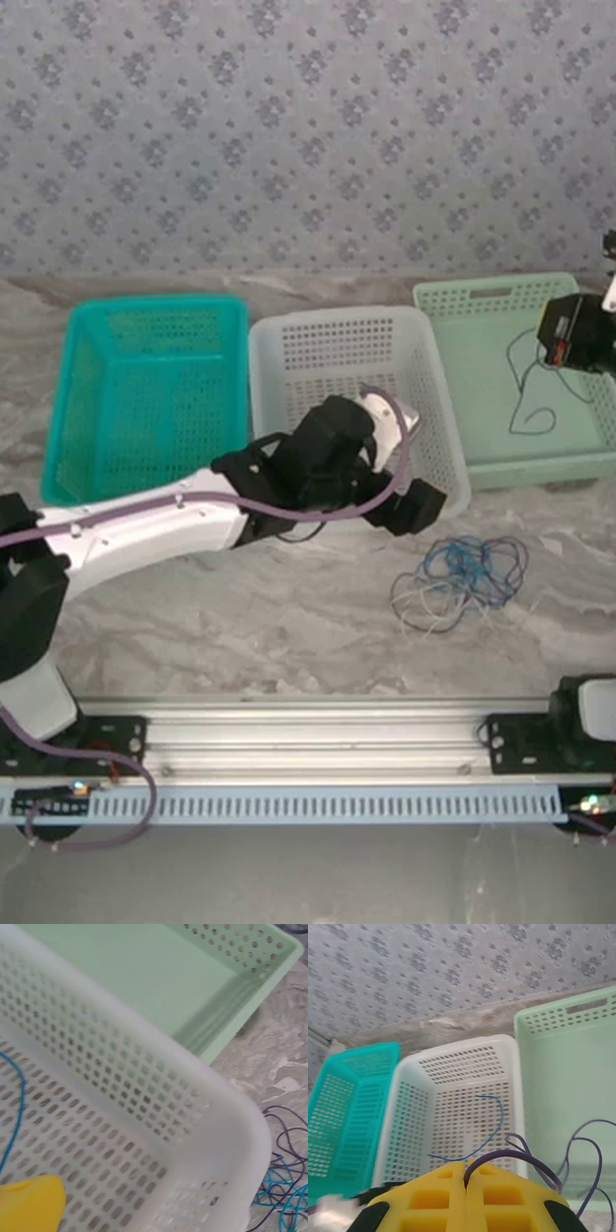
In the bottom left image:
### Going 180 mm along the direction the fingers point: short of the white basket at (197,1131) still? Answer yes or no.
No.

